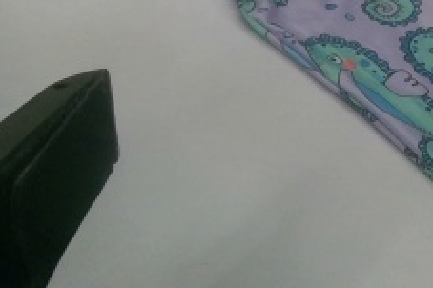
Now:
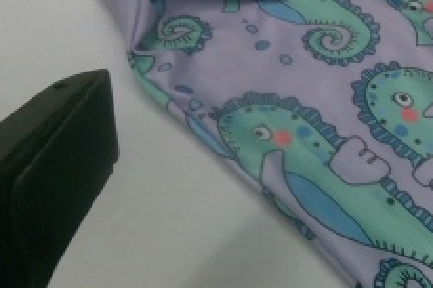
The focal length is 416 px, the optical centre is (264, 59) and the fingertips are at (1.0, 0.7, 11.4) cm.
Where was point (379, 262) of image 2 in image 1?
[421, 136]
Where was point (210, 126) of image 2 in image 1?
[300, 49]
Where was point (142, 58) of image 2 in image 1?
[246, 1]
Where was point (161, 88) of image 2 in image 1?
[261, 23]
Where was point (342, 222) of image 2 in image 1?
[396, 113]
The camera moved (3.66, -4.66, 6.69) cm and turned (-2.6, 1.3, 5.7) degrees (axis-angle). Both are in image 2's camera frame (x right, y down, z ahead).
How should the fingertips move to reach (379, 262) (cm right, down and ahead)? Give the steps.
Match in image 1: (421, 136)
Lens distortion: small
Without the rotation = (421, 136) rotated by (2.6, -1.3, -5.7) degrees = (415, 101)
Shift in y = 101 − 262 = -161 px
Pixels from centre = 101 − 59 = 42 px
Depth = (focal length × move down − pixels from centre × move ahead) ÷ shift = (416 × (-4.66) − 42 × 6.69) ÷ (-161) = (-1938.56 − 280.98) ÷ (-161) = -2219.54 ÷ (-161) = 13.8 cm
Right of the camera = (x − centre x) × depth ÷ focal length = (379 − 264) × 13.8 ÷ 416 = 3.8 cm
Down from the camera = (y − centre y) × depth ÷ focal length = (262 − 59) × 13.8 ÷ 416 = 6.7 cm
Offset = (right, down, depth) − fingertips = (3.8, 6.7, 13.8) − (1.0, 0.7, 11.4) = (2.8, 6.0, 2.4) cm
Between the fingers? no
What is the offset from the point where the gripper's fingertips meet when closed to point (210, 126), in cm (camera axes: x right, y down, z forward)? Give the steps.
Match in image 1: (300, 49)
Lens distortion: small
Without the rotation = (300, 49) rotated by (2.6, -1.3, -5.7) degrees = (288, 27)
Shift in y = 27 − 126 = -99 px
Pixels from centre = 27 − 59 = -32 px
Depth = (focal length × move down − pixels from centre × move ahead) ÷ shift = (416 × (-4.66) − (-32) × 6.69) ÷ (-99) = (-1938.56 − (-214.08)) ÷ (-99) = -1724.48 ÷ (-99) = 17.4 cm
Right of the camera = (x − centre x) × depth ÷ focal length = (210 − 264) × 17.4 ÷ 416 = -2.3 cm
Down from the camera = (y − centre y) × depth ÷ focal length = (126 − 59) × 17.4 ÷ 416 = 2.8 cm
Offset = (right, down, depth) − fingertips = (-2.3, 2.8, 17.4) − (1.0, 0.7, 11.4) = (-3.3, 2.1, 6.0) cm
Between the fingers? no
